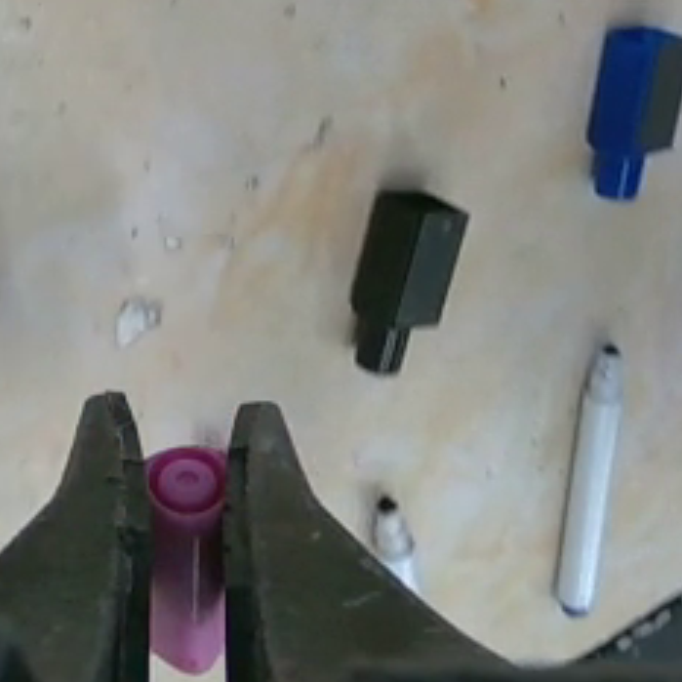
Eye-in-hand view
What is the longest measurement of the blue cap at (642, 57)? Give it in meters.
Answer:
0.034 m.
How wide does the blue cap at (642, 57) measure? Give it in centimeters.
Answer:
Just about 1.6 cm.
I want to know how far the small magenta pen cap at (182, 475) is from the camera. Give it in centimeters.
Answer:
It's roughly 11.8 cm from the lens.
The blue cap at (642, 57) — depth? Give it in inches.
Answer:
Roughly 8.4 in.
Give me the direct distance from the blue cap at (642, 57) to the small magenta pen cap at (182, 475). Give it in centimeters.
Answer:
I'd say 14.2 cm.
